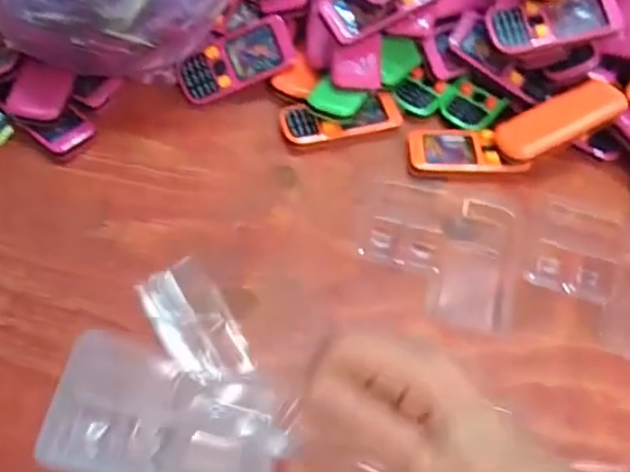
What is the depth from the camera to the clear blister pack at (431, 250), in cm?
47.4
